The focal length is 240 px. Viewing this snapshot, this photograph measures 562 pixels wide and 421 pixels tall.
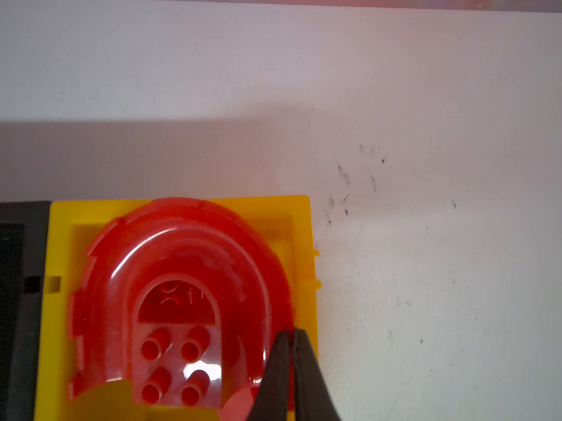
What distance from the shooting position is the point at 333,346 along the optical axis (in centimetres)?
18.4

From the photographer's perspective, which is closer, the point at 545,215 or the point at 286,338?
the point at 286,338

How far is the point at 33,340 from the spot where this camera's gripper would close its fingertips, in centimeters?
10.8

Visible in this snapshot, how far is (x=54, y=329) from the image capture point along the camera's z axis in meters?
0.105

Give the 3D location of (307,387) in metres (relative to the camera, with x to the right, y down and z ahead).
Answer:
(0.007, 0.045, 0.065)

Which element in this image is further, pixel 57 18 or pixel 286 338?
pixel 57 18

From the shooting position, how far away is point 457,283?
19.5 cm

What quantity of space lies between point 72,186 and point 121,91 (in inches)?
3.27

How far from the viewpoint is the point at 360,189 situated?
201mm

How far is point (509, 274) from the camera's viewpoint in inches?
7.79

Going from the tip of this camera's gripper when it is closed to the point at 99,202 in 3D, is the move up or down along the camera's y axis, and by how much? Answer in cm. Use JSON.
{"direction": "up", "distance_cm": 5.3}

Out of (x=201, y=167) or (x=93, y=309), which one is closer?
(x=93, y=309)

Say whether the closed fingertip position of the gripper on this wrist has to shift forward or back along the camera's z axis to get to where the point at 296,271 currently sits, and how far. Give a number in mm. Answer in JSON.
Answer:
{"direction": "forward", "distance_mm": 19}

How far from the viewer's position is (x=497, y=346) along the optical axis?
0.623 ft

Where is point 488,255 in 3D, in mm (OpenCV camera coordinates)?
(180, 37, 199)

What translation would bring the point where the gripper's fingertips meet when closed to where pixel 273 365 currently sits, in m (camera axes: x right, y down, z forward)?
(-0.004, -0.005, -0.021)

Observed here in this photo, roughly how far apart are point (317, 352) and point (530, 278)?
8.56 inches

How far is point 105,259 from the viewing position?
0.309ft

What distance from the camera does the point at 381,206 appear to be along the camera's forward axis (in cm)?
20.0

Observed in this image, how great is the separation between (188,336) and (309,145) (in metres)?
0.163

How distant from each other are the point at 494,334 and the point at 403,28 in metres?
0.270

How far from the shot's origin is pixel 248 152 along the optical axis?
0.201 metres

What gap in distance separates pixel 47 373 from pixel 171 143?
0.497 ft

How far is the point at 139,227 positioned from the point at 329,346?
16.0cm

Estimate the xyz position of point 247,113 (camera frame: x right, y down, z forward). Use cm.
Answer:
(-2.9, -7.9, 20.5)
